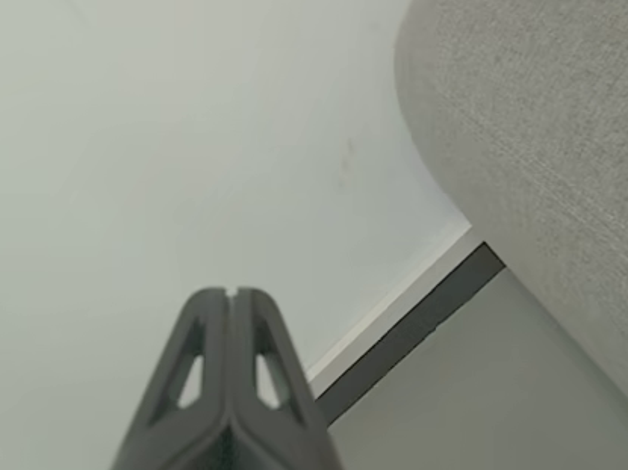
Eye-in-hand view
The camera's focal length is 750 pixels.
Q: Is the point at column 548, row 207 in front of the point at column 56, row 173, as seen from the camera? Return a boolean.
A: True
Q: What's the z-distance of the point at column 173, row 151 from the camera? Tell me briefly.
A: 62.4 cm from the camera.
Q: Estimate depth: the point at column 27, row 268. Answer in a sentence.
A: It's roughly 64.0 cm from the lens.
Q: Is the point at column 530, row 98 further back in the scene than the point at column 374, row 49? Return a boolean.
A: False
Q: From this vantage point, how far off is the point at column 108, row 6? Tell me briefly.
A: Roughly 55.9 cm.
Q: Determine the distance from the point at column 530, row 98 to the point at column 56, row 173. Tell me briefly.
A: About 41.8 cm.
